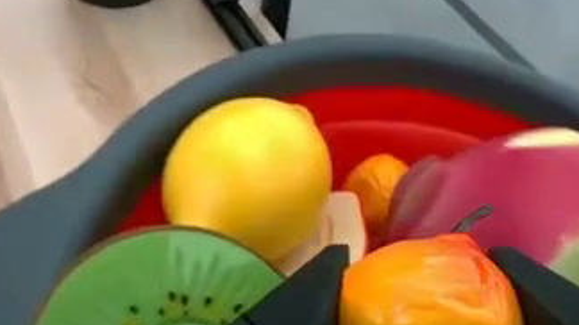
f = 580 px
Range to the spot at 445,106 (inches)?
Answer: 8.1
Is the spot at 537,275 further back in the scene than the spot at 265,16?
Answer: nope
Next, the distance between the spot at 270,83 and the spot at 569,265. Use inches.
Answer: 4.0
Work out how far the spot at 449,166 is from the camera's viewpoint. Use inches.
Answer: 5.6
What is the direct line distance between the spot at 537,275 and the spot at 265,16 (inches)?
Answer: 19.6
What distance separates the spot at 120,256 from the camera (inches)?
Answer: 4.1
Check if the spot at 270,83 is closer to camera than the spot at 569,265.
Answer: nope
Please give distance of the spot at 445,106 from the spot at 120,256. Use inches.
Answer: 5.4
